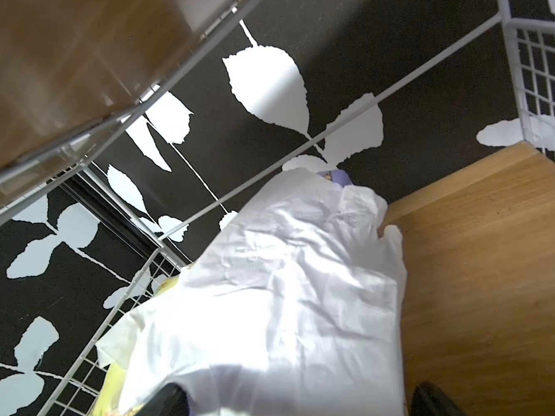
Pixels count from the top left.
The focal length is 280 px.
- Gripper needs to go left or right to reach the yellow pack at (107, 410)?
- It's left for the yellow pack at (107, 410).
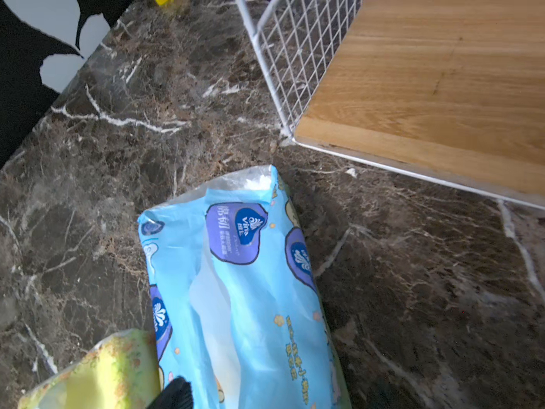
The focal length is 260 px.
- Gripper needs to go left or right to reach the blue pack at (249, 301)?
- It's left for the blue pack at (249, 301).
